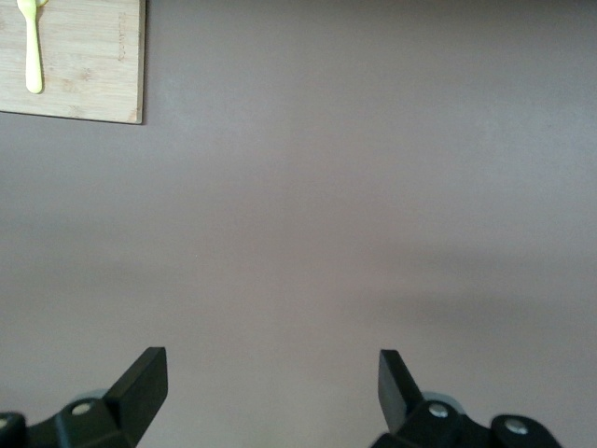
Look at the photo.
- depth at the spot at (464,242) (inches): 21.9
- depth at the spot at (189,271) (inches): 23.5
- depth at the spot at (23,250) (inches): 24.1
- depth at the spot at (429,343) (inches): 23.1
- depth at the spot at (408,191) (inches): 21.7
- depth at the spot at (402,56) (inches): 20.5
